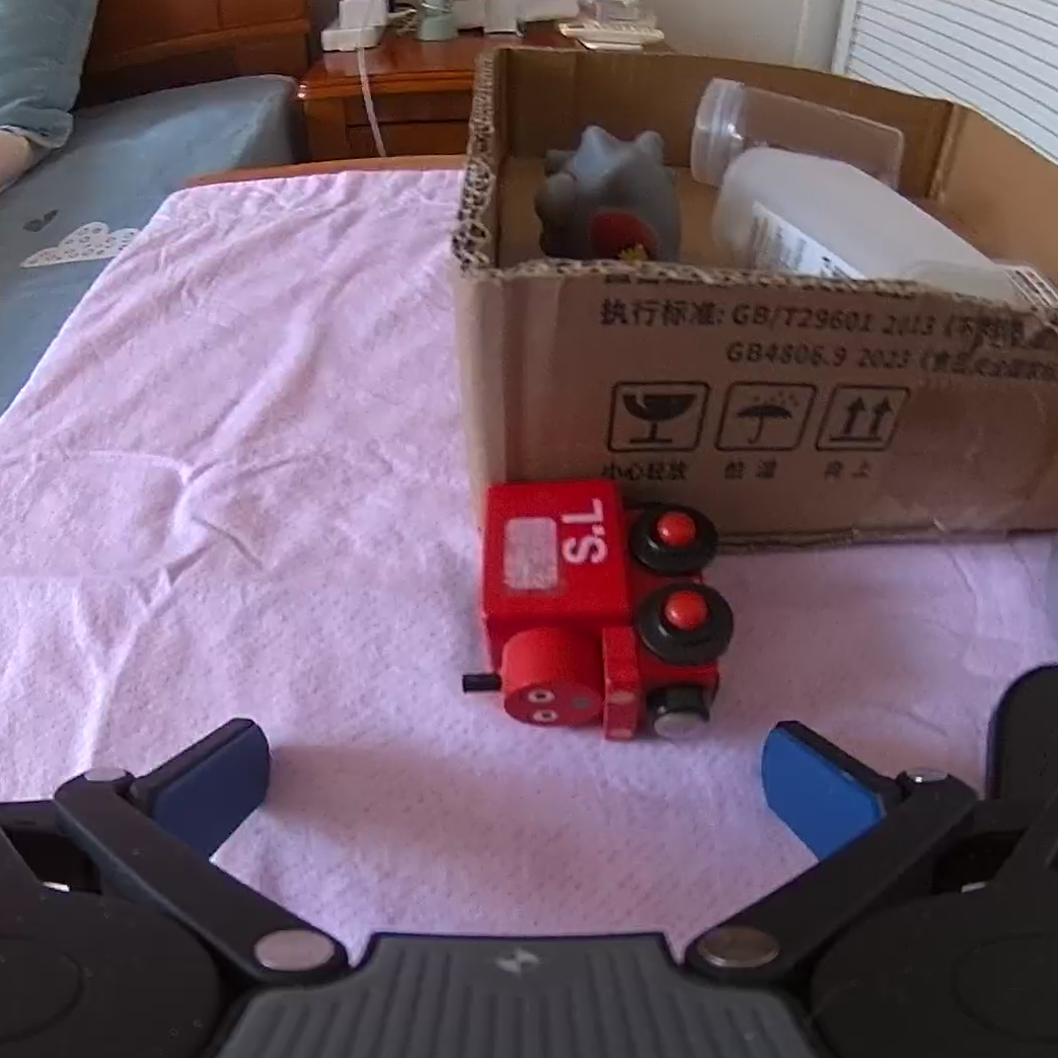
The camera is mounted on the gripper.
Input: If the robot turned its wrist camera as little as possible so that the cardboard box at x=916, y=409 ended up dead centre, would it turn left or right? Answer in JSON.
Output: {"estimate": "right"}
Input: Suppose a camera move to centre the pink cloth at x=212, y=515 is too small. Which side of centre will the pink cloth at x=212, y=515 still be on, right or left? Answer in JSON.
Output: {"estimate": "left"}
